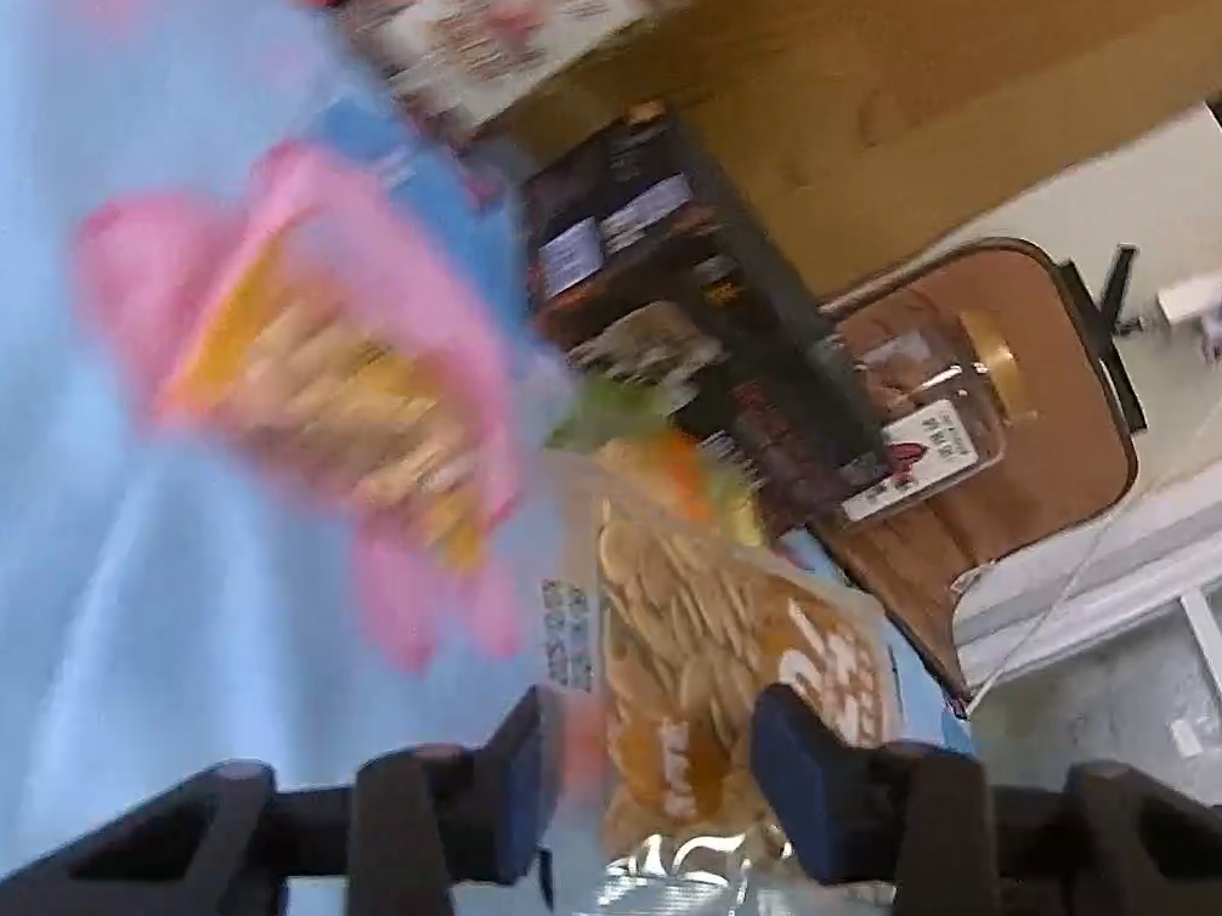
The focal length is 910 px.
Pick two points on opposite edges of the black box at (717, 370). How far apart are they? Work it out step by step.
Actual size ≈ 21.2 cm
Endpoints: (566, 157), (818, 511)
Size in pixels = √((818 − 566)² + (511 − 157)²) = 435 px
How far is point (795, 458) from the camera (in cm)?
42.5
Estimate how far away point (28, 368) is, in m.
0.137
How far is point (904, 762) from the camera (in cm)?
10.2
